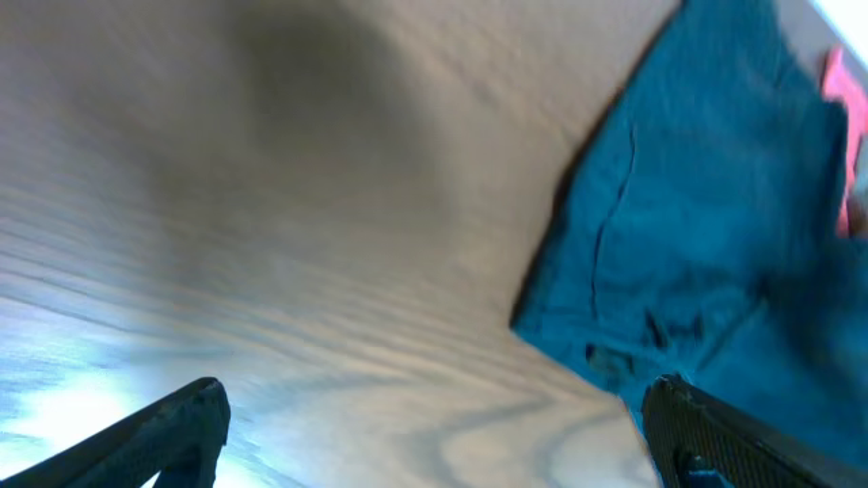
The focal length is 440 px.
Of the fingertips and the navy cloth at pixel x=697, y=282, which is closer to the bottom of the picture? The fingertips are closer to the bottom edge than the navy cloth at pixel x=697, y=282.
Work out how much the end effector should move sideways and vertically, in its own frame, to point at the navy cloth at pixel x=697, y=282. Aligning the claw with the navy cloth at pixel x=697, y=282 in the gripper frame takes 9.1 in right and 5.0 in down.
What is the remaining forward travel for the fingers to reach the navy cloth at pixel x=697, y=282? About 10.3 in, forward only.
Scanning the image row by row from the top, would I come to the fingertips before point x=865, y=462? Yes.
